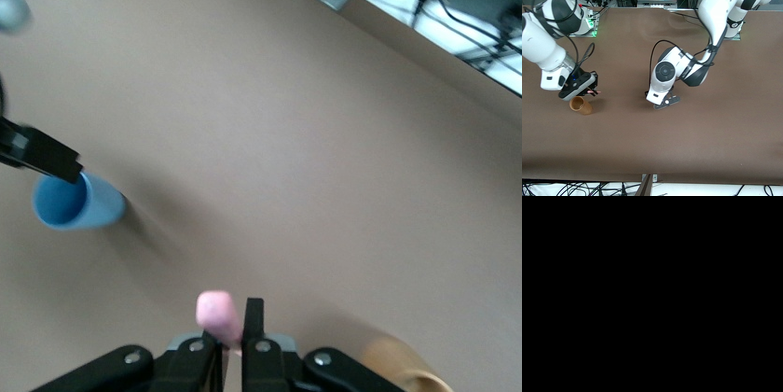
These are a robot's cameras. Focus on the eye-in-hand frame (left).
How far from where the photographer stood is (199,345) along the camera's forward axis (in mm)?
119

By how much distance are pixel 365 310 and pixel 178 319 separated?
0.843 feet

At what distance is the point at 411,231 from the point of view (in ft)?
1.569

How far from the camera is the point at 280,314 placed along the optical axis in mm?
492

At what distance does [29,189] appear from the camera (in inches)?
22.35

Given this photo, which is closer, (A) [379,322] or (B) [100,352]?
(A) [379,322]

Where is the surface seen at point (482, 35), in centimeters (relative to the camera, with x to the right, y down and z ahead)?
(30.9, -22.4, 49.2)

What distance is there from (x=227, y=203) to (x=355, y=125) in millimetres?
212

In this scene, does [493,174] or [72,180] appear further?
[493,174]

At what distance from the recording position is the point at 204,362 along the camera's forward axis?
0.110 m

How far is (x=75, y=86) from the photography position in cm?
57.4

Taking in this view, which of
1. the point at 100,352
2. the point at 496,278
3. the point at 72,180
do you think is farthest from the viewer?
the point at 100,352

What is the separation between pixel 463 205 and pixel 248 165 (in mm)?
295

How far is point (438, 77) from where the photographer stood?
19.42 inches

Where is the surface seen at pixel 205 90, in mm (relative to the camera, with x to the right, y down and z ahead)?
(-84, -160, 542)

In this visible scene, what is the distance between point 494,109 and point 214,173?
39.5 centimetres

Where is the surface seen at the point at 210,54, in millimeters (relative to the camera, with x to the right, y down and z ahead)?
(-78, -216, 546)

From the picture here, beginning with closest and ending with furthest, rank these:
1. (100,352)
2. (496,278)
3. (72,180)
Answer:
(72,180) → (496,278) → (100,352)

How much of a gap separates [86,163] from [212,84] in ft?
0.760

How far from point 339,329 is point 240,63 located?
1.327ft

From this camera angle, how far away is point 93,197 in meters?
0.445

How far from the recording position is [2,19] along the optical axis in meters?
0.287

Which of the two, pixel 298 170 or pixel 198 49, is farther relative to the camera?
pixel 198 49
